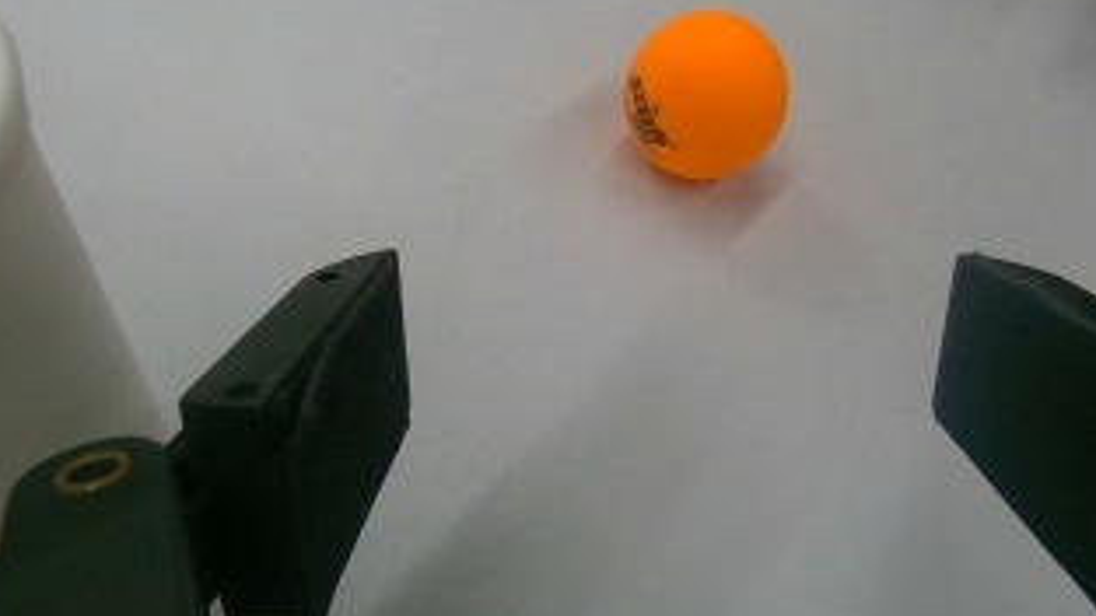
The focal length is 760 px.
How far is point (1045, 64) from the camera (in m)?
0.262
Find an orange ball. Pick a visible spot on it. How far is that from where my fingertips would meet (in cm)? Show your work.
Where the fingertips would meet: at (663, 304), depth ≈ 11.2 cm
Orange ball: at (705, 82), depth ≈ 17.2 cm
Forward = object depth - fingertip depth = 17.2 - 11.2 = 6.0 cm
Right of the fingertips ≈ 1.5 cm
Down from the fingertips ≈ -4.9 cm
Straight-line distance = √(forward² + right² + down²) = √(6.0² + 1.5² + (-4.9)²) = 7.9 cm
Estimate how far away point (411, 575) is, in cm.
12.9
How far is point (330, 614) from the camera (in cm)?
12.4
